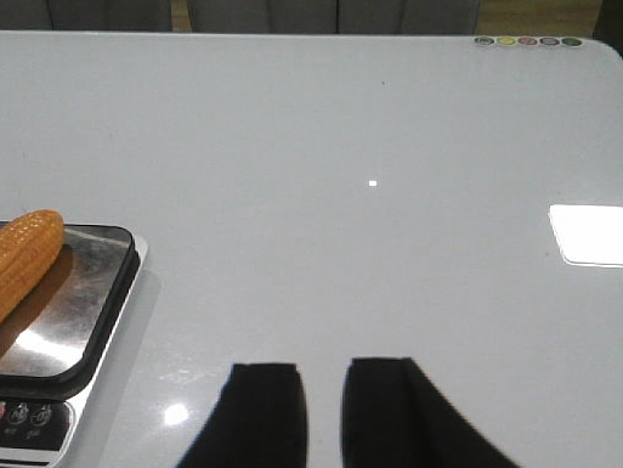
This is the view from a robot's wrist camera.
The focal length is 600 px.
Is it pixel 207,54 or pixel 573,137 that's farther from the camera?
pixel 207,54
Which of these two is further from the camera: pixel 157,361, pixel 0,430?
pixel 157,361
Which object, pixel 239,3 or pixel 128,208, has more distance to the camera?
pixel 239,3
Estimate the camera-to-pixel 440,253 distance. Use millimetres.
494
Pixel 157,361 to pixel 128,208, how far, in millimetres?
181
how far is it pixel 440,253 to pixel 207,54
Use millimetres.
454
